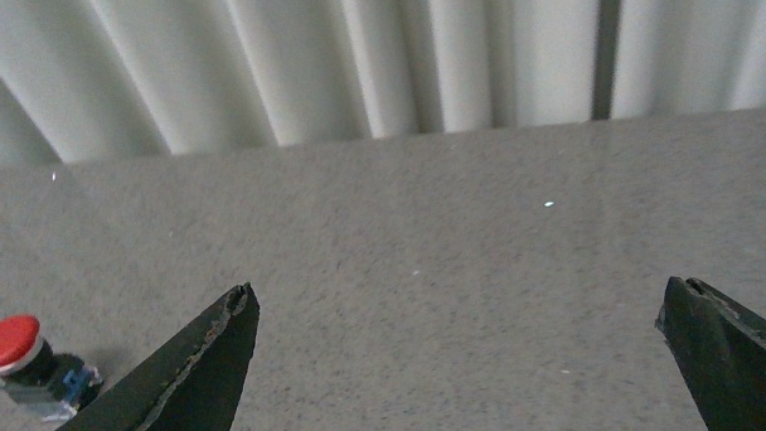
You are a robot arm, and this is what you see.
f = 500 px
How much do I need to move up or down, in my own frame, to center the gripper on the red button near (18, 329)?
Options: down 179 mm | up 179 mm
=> down 179 mm
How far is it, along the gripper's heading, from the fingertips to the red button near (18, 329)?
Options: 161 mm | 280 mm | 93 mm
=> 161 mm
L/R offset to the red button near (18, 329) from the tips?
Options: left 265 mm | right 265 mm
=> left 265 mm
